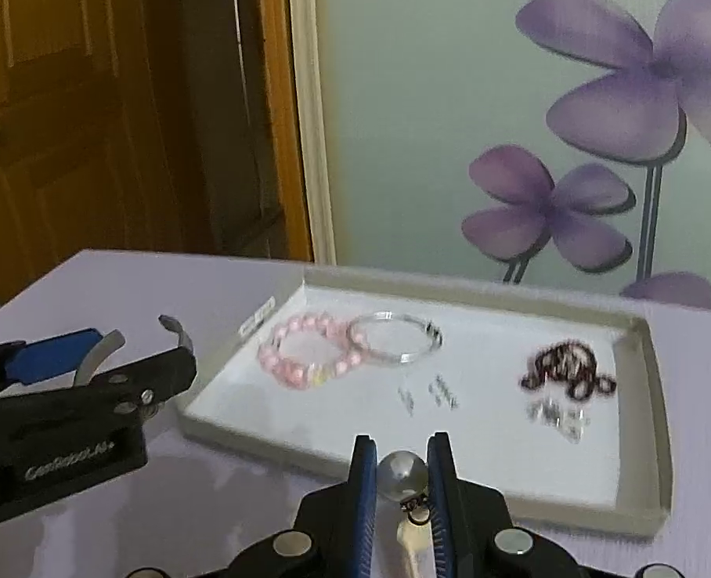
[request] Find the depth of pixel (174, 97). Report lengths in cm.
[reply] 176.7 cm.
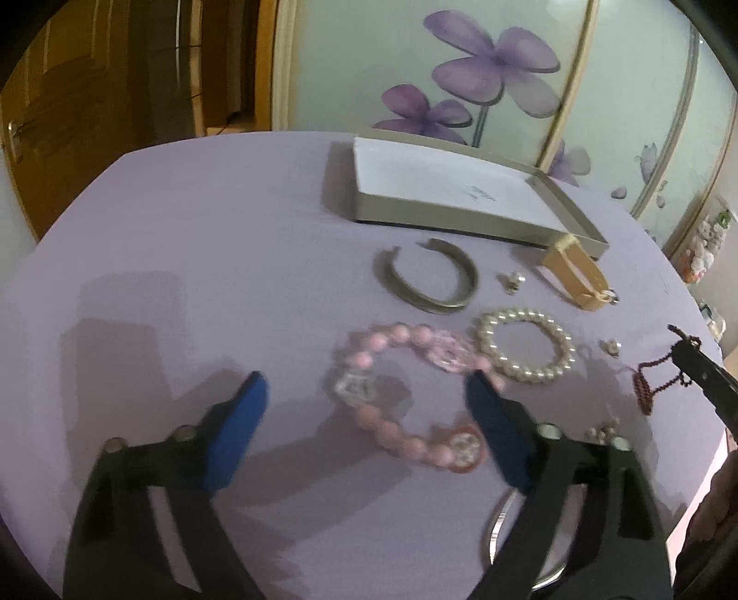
[request] Find the depth of pixel (270, 280). Report lengths in cm.
[reply] 17.2 cm.
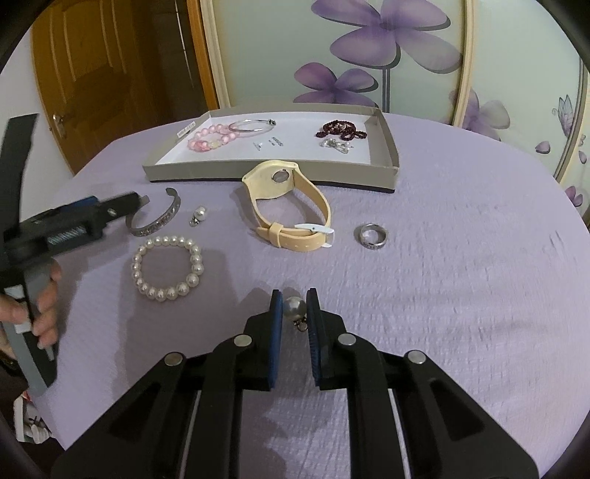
[request] Find the depth of pixel (262, 52). Report lengths in cm.
[reply] 53.5 cm.
